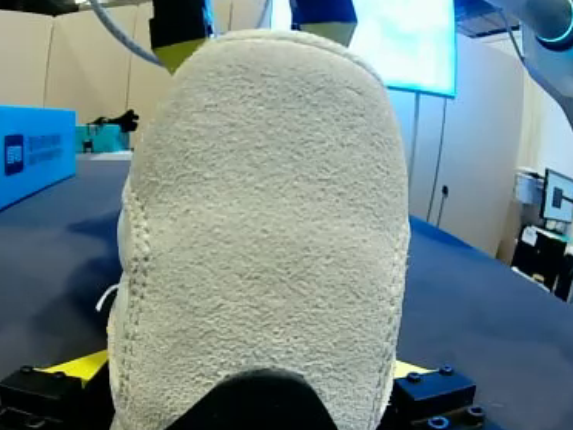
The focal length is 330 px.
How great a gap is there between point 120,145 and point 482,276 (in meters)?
1.87

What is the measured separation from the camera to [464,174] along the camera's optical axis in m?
2.31

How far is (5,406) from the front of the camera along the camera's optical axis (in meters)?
0.05

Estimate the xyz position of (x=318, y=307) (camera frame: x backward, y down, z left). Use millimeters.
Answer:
(-70, 20, -7)

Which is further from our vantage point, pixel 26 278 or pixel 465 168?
pixel 465 168

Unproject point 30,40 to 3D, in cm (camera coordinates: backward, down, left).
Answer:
(-174.5, -148.0, 199.8)

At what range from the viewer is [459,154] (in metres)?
2.27

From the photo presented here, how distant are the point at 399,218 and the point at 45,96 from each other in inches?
118.92

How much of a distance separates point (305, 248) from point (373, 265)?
1.8 cm

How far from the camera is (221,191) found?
2.80 inches

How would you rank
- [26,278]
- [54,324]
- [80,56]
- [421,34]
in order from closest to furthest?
[54,324]
[26,278]
[421,34]
[80,56]

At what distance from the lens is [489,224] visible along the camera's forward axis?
242.8cm

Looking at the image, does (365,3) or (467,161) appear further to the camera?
(467,161)

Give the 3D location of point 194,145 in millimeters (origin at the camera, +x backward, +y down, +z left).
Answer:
(-72, -16, 21)

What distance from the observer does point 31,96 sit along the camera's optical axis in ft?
6.35

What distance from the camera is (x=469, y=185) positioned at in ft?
7.66

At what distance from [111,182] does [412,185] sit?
7.169 feet

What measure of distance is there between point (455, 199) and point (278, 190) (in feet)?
8.71

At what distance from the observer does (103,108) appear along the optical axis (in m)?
2.16

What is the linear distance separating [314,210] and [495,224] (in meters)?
2.99

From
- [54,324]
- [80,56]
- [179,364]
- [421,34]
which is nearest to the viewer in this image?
[179,364]

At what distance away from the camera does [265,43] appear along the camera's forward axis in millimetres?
76
